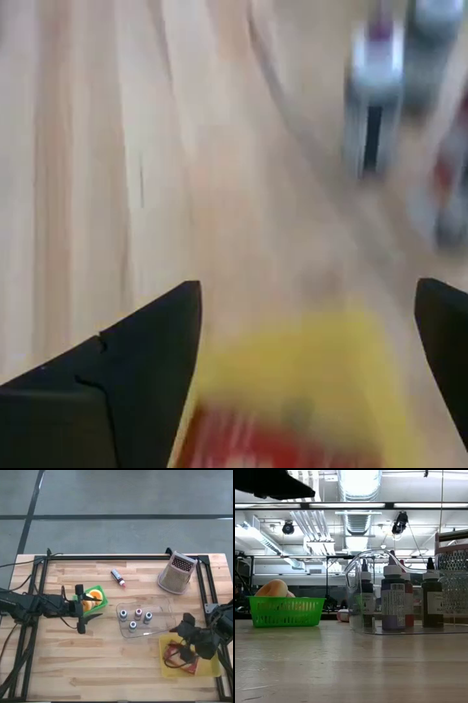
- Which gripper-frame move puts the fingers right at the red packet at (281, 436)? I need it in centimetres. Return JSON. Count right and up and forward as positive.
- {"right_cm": -0.9, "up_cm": -13.4, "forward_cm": 8.4}
